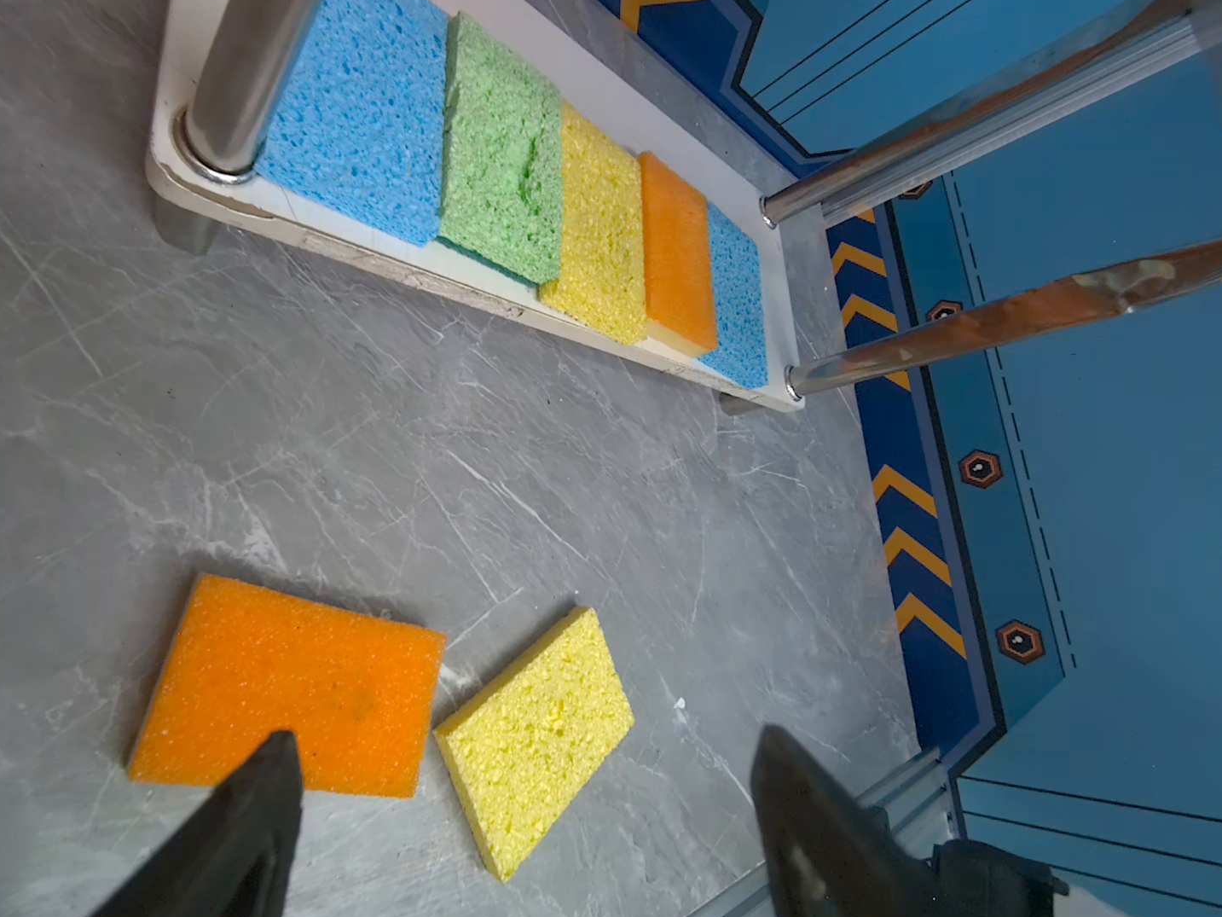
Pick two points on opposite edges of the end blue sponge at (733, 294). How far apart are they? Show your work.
Actual size ≈ 12.2 cm
Opposite edges: (733, 223), (733, 382)
Size in pixels = 382 - 223 = 159 px
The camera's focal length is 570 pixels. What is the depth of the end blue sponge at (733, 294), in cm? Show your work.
Distance = focal length · actual size / size in pixels = 570 · 12.2 / 159 = 43.7 cm
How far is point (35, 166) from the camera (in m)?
0.231
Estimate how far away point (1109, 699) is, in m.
0.632
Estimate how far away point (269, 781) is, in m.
0.081
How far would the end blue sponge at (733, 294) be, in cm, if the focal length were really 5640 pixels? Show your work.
Distance = focal length · actual size / size in pixels = 5640 · 12.2 / 159 = 432.8 cm
